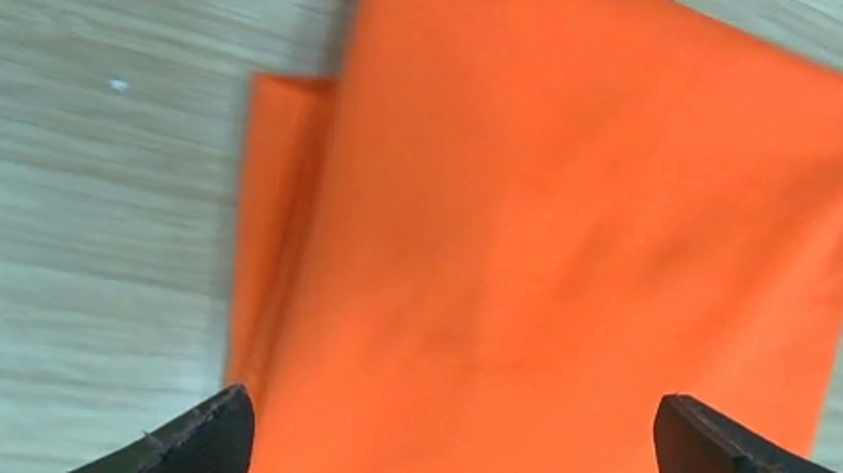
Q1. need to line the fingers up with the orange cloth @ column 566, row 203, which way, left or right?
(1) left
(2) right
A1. 2

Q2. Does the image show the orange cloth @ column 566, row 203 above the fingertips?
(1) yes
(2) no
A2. 1

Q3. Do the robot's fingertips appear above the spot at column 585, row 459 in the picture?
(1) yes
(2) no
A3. 1

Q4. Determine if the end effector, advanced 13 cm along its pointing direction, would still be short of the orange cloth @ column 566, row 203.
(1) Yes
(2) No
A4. 2

